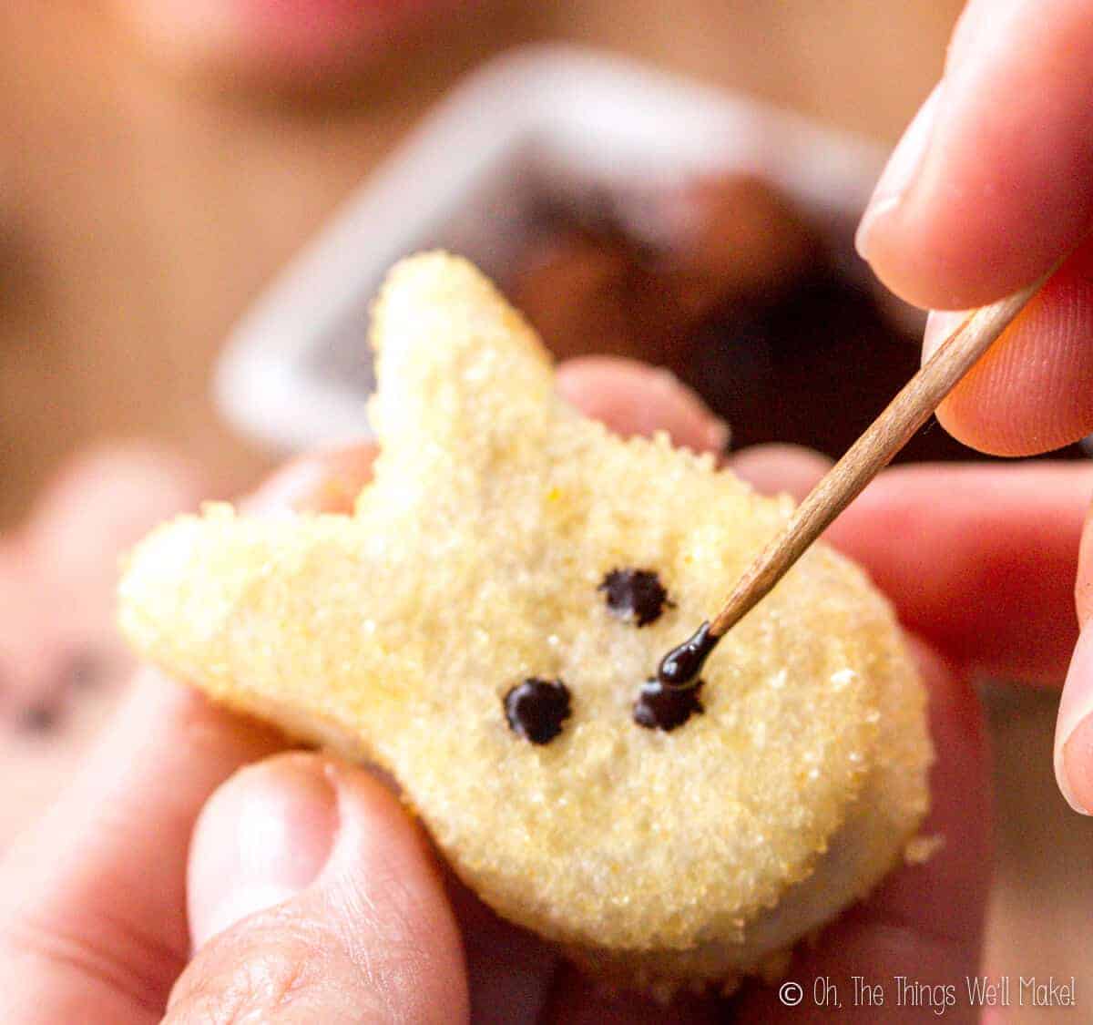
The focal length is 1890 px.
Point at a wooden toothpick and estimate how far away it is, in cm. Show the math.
Position in the image: (847, 478)
Endpoints: (663, 685), (1050, 272)
Apparent size = √((1050 - 663)² + (685 - 272)²) = 566 px
Physical size ≈ 3.7 cm
Distance from the camera = focal length · physical size / apparent size = 1890 · 3.7 / 566 = 12.4 cm
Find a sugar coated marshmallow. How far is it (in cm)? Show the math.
Position in the image: (563, 657)
Endpoints: (213, 504), (885, 870)
Apparent size = √((885 - 213)² + (870 - 504)²) = 765 px
Physical size ≈ 5.7 cm
Distance from the camera = focal length · physical size / apparent size = 1890 · 5.7 / 765 = 14.1 cm
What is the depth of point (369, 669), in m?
0.138
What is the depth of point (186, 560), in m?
0.141
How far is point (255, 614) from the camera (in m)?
0.139
